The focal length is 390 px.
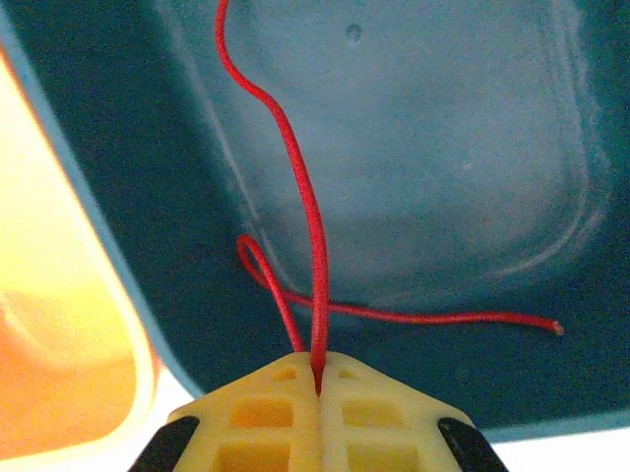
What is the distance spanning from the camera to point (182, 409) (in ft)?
0.22

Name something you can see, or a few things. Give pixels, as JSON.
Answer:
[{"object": "red wire", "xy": [296, 167]}]

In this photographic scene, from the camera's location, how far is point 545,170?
13.6cm

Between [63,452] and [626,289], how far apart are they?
0.678 ft

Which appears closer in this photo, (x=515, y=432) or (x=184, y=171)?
(x=515, y=432)

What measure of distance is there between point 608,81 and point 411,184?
2.65 inches

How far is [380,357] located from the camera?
14.7 cm

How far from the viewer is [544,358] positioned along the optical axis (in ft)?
0.38

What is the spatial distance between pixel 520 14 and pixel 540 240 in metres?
0.08

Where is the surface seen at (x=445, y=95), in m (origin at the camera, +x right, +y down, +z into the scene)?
(0.047, -0.050, 0.137)

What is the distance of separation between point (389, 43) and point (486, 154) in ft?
0.17

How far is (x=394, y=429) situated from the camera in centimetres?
6.1

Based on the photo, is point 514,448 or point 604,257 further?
point 514,448

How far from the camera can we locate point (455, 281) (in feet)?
0.51

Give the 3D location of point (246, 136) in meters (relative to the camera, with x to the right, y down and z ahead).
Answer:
(-0.027, -0.041, 0.158)

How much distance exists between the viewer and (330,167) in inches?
6.07

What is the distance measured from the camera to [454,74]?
13.4 centimetres
